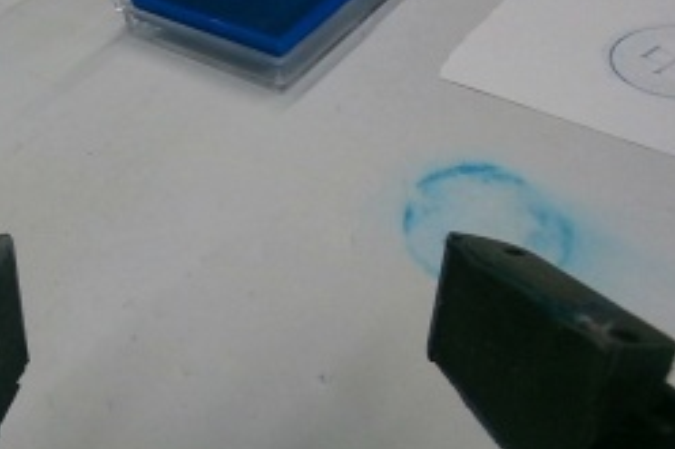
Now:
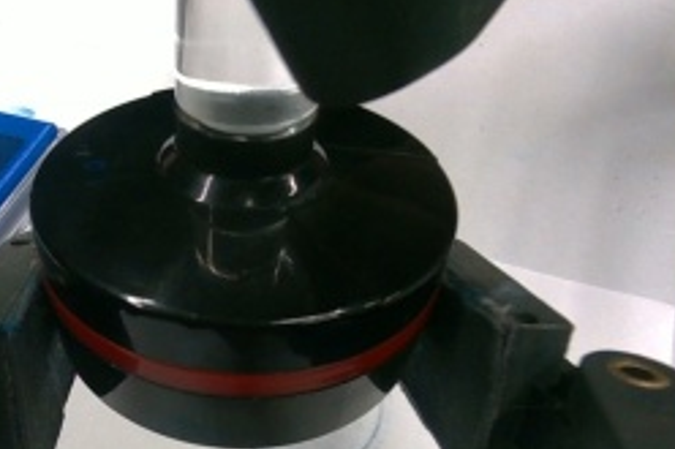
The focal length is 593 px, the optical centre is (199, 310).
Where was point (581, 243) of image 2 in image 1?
out of view
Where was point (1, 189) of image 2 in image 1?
out of view
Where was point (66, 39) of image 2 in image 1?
out of view
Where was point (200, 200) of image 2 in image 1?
out of view
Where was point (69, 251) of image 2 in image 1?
moved
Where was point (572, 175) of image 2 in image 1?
out of view
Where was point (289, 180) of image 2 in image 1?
out of view
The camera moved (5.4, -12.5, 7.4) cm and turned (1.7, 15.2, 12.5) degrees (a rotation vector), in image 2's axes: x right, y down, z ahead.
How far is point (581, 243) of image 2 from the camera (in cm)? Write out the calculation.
Same point in image 1: out of view, so can't triangulate
Depth by eye: about 17.5 cm
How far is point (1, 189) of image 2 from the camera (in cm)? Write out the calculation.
Same point in image 1: out of view, so can't triangulate
Depth by eye: about 18.5 cm
